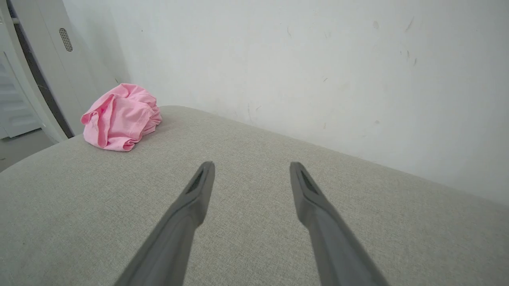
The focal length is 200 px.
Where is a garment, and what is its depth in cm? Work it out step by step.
Location: (119, 117)
Edge pixels: (90, 143), (151, 95)
Apparent size = √((151 - 90)² + (143 - 95)²) = 78 px
Real size ≈ 16.2 cm
Depth = focal length · real size / apparent size = 200 · 16.2 / 78 = 41.5 cm
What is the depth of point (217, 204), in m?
0.274
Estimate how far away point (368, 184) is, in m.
0.334
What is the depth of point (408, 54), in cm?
40.1
